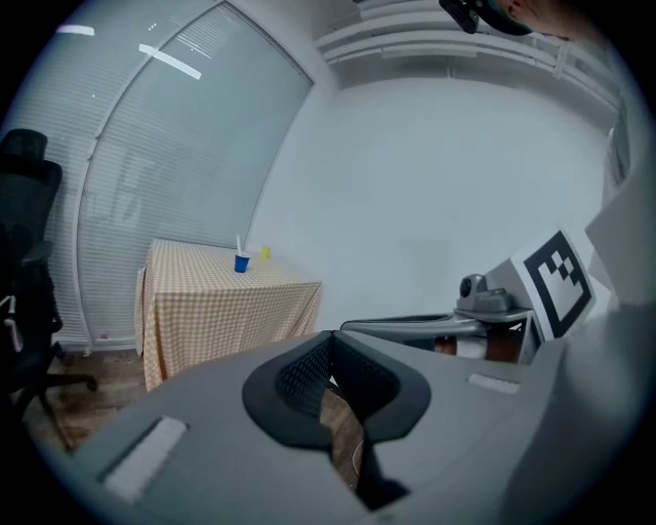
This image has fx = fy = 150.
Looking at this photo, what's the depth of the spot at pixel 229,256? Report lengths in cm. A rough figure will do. Close to 78 centimetres.
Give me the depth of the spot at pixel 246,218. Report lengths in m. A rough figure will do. Close to 1.02 metres.
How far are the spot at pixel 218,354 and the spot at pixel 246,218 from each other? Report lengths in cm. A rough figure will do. It's about 89 centimetres.
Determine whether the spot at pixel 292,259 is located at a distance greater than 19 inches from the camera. Yes.
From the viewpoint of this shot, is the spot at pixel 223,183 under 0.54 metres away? No.
